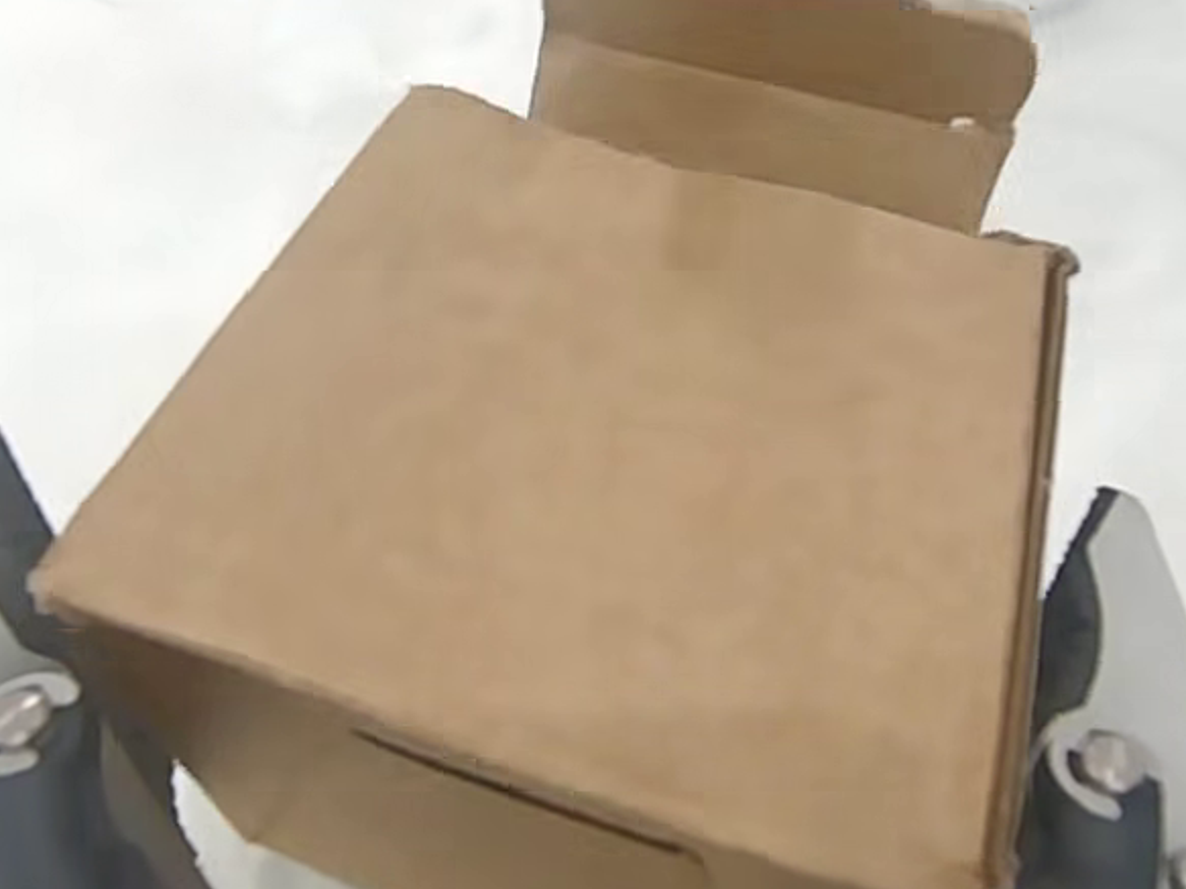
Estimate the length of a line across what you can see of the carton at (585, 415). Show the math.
Actual size ≈ 8.5 cm
Endpoints: (250, 292), (1035, 581)
Size in the image = √((1035 − 250)² + (581 − 292)²) = 837 px
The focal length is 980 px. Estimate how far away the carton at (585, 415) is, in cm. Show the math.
Distance from the camera = focal length × actual size / size in the image = 980 × 8.5 / 837 = 10.0 cm
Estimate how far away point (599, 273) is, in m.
0.11
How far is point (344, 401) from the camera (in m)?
0.10
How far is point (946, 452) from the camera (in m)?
0.10
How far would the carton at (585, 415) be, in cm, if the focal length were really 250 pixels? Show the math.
Distance from the camera = focal length × actual size / size in the image = 250 × 8.5 / 837 = 2.5 cm
